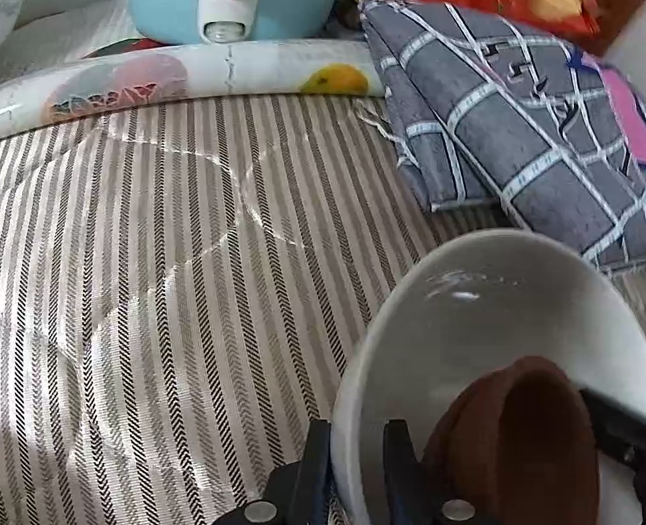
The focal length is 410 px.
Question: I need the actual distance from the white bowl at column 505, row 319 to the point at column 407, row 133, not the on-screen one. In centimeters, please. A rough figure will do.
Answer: Roughly 11cm in a straight line.

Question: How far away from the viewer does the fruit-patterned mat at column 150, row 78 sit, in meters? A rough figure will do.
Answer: 0.19m, roughly.

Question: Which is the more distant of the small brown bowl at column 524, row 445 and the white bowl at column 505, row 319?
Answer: The white bowl is the farther one.

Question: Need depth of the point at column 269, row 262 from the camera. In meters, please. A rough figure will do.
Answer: Its depth is about 0.17m.

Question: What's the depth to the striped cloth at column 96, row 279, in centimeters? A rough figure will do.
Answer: The depth is 15cm.

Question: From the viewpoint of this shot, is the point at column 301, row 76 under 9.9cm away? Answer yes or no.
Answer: no

